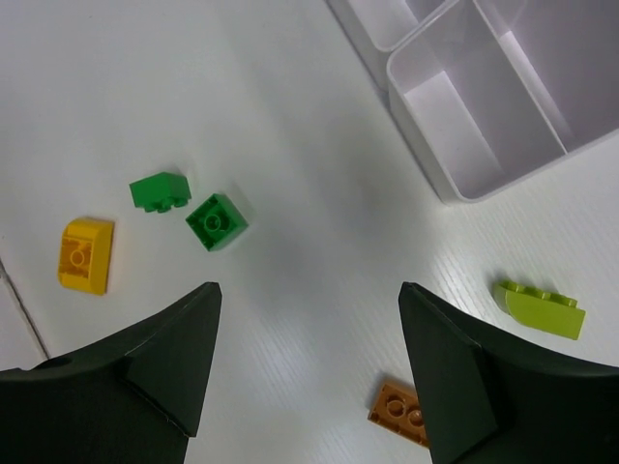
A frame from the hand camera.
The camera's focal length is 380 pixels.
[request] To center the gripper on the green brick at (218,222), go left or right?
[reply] Left, that's it.
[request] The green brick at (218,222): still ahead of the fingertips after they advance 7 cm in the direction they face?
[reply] Yes.
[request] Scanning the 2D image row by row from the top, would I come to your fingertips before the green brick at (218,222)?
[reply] No.
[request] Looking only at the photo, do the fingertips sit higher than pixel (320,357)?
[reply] Yes.
